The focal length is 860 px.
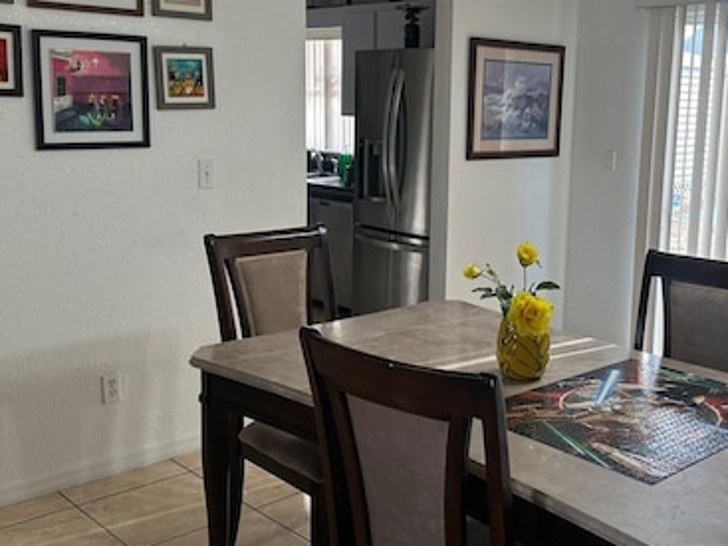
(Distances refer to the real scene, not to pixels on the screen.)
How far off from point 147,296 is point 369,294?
1794mm

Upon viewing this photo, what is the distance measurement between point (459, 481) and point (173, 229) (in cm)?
223

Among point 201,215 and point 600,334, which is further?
point 600,334

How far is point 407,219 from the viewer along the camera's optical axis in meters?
4.66

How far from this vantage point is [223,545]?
8.15 ft

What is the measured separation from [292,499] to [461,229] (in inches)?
70.5

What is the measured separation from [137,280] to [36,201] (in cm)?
48

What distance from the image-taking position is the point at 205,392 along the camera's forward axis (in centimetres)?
240

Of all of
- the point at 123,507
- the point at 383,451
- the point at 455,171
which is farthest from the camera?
the point at 455,171

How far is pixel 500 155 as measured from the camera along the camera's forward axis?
14.8ft

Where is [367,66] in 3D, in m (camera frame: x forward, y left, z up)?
(4.87, -0.03, 1.18)

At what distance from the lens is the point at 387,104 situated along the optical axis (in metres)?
4.68

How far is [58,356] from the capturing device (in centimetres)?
327

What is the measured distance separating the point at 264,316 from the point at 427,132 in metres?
1.99

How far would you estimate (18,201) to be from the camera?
121 inches

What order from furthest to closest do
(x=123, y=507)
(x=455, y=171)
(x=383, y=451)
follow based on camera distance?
(x=455, y=171) > (x=123, y=507) > (x=383, y=451)

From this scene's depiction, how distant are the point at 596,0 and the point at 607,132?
724 mm

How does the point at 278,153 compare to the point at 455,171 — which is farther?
the point at 455,171

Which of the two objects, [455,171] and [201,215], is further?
[455,171]

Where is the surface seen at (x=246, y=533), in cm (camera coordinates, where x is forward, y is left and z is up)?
(300, 39, -88)

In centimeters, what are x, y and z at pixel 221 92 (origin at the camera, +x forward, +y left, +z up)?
(348, 57, 72)

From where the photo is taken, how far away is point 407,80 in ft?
15.0

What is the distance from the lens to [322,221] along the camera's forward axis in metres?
5.58
